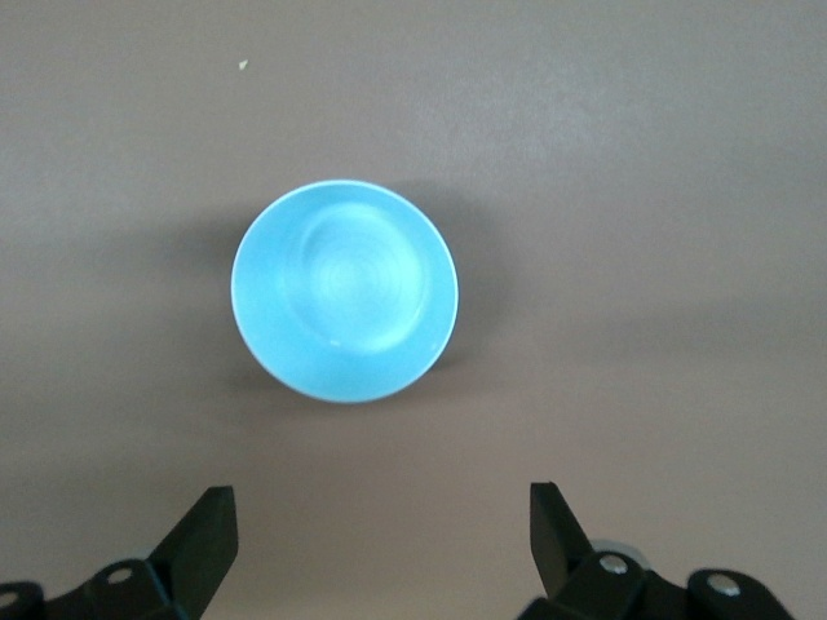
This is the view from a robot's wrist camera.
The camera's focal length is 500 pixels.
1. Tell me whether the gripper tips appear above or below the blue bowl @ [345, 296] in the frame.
below
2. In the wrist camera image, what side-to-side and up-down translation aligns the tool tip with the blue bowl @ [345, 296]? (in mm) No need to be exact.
left by 32 mm, up by 52 mm
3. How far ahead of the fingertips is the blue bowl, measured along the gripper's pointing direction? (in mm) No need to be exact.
155 mm
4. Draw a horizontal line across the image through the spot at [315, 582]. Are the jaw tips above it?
yes
